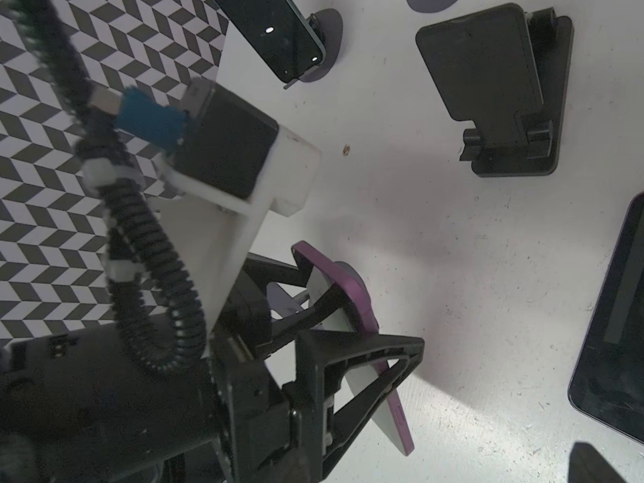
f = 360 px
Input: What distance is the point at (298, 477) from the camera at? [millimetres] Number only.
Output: 86
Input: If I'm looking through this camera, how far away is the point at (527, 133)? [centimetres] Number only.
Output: 23.1
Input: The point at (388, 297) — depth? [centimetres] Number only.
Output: 33.6
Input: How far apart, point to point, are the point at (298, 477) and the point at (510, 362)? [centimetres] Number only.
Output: 21.5
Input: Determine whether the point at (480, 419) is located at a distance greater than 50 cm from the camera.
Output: No.
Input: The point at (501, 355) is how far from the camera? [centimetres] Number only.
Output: 24.6
